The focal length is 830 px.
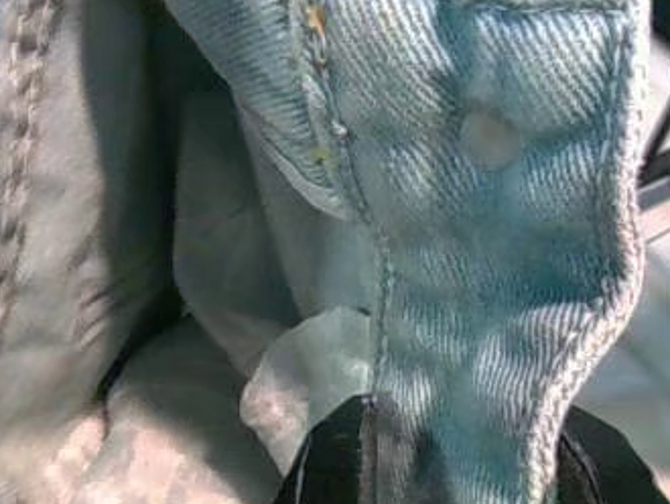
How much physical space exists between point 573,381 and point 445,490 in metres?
0.02

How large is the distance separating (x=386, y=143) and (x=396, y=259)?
16mm

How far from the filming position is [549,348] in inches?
3.32

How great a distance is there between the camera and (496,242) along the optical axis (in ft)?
0.30

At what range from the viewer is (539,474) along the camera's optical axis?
0.271ft

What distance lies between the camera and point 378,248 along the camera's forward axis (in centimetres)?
10.6

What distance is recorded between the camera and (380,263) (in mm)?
106

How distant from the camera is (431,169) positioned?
9.5 cm

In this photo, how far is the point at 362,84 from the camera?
96 millimetres

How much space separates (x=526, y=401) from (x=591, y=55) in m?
0.04

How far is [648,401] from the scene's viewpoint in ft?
2.80

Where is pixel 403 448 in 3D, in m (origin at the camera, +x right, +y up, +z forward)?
(0.009, -0.025, 0.103)

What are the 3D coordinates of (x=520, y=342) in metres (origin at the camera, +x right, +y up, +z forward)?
(0.020, -0.010, 0.088)

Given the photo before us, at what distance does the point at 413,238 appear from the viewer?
0.10m

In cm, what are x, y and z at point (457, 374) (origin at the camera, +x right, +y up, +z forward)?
(1.4, -1.5, 9.6)

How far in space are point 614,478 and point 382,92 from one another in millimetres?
49
